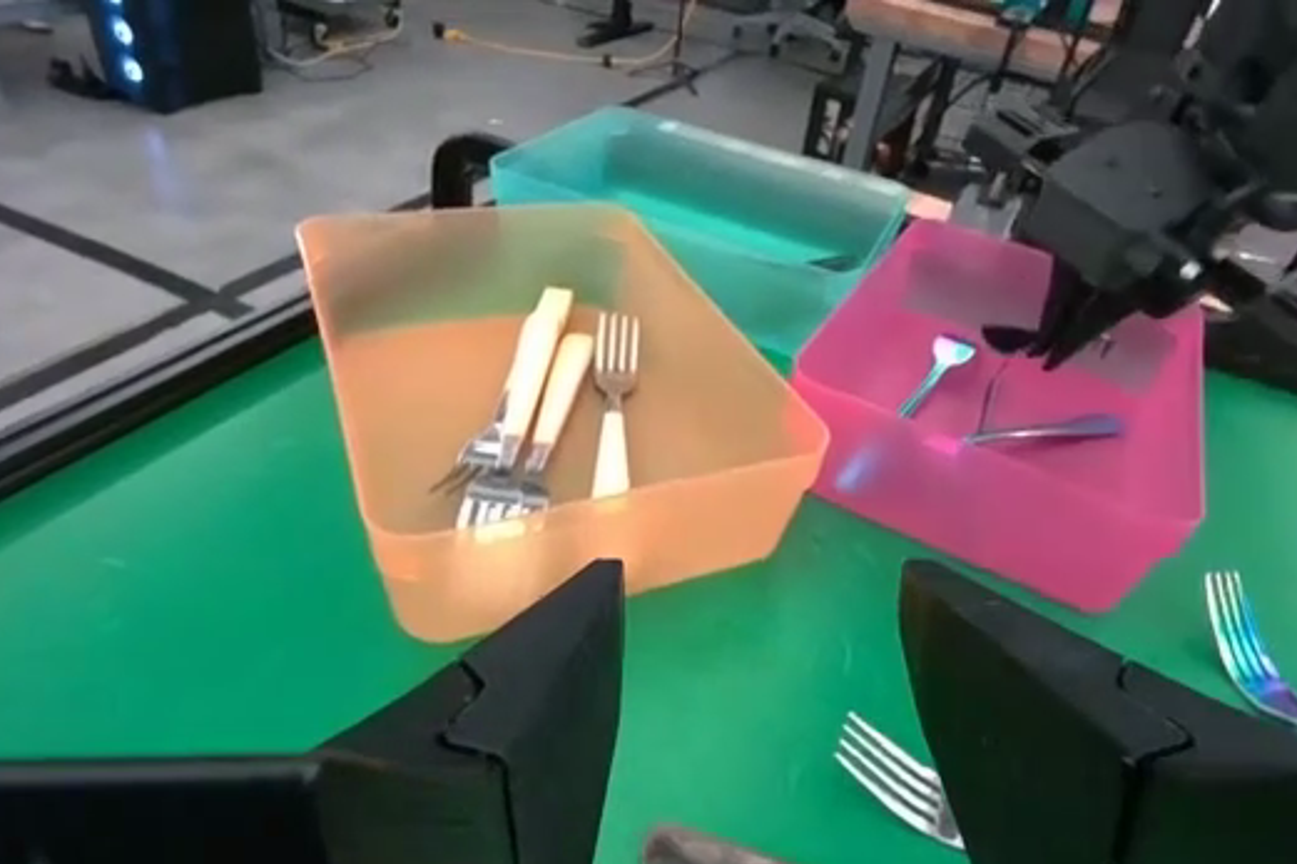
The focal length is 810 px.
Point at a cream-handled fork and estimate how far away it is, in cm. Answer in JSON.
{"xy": [618, 324], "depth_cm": 49.1}
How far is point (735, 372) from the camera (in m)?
0.399
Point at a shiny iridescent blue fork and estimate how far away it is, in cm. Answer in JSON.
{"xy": [1270, 695], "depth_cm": 34.3}
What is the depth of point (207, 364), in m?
0.405
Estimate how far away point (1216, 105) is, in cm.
30.3
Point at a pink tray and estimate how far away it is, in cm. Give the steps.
Pixel: (1061, 514)
Opposite edges: (813, 339), (1200, 482)
Size in pixels = √((1200 − 813)² + (482 − 339)²) = 413 px
Real size ≈ 18.8 cm
Distance = focal length × real size ÷ size in pixels = 810 × 18.8 ÷ 413 = 36.9 cm
